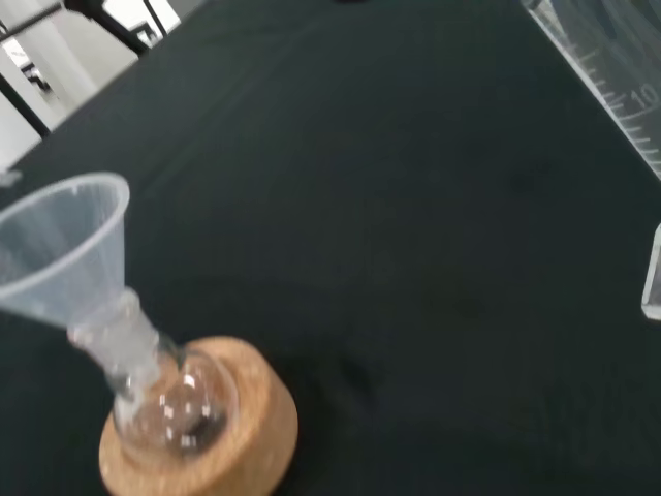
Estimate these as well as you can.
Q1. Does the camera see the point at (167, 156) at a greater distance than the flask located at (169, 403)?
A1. Yep.

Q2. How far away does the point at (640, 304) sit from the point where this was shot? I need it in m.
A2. 0.258 meters.

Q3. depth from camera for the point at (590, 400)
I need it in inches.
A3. 9.3 inches.

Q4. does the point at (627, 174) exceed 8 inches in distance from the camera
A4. Yep.

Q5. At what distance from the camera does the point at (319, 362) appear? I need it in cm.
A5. 29.7 centimeters.

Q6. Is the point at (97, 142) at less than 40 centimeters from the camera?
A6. Nope.

